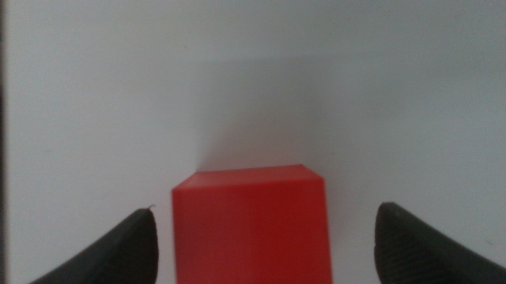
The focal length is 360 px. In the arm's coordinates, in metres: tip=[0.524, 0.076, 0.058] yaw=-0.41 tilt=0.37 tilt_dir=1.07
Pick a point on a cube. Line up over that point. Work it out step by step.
Cube: pixel (249, 229)
Going straight down, the gripper lands at: (267, 227)
Offset right in the picture ≈ -0.006 m
Offset up in the picture ≈ -0.001 m
Picture right, in the arm's axes = (cos(yaw), sin(yaw)) = (cos(-0.41), sin(-0.41)) = (0.917, -0.399)
Picture up, in the arm's axes = (-sin(yaw), cos(yaw)) = (0.399, 0.917)
Move = offset right × picture right + offset up × picture up = -0.006 × (0.917, -0.399) + (-0.001) × (0.399, 0.917) = (-0.006, 0.001) m
New position = tip + move = (0.524, 0.076) + (-0.006, 0.001) = (0.518, 0.077) m
Distance to move = √((-0.006)² + 0.001²) = 0.006 m
Already lined up (within 0.02 m)? 0.006 < 0.02, so yes
